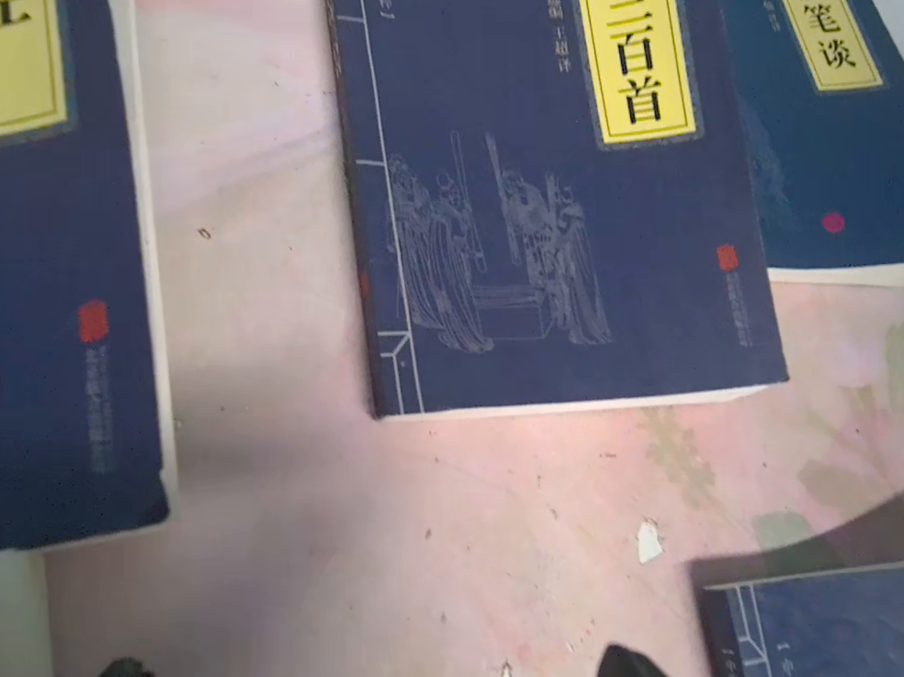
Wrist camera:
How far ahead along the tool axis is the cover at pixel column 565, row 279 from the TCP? 10.0 cm ahead.
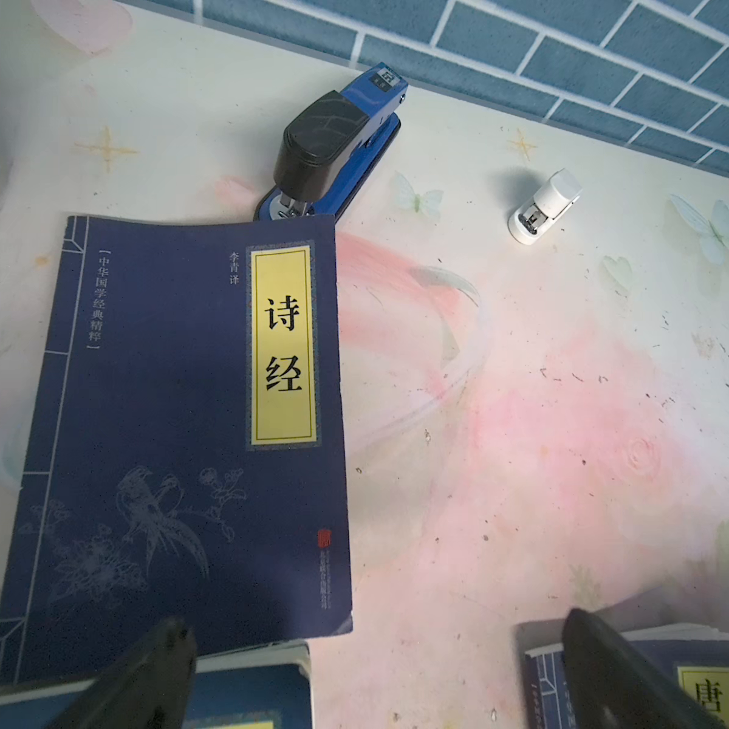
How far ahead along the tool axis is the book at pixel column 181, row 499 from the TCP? 7.3 cm ahead.
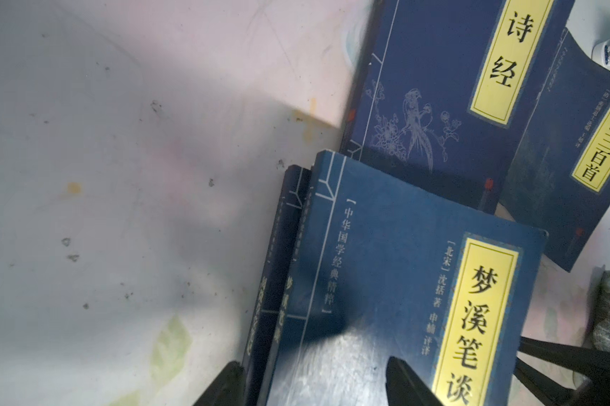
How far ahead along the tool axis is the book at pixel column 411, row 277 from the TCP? 3.1 cm ahead.
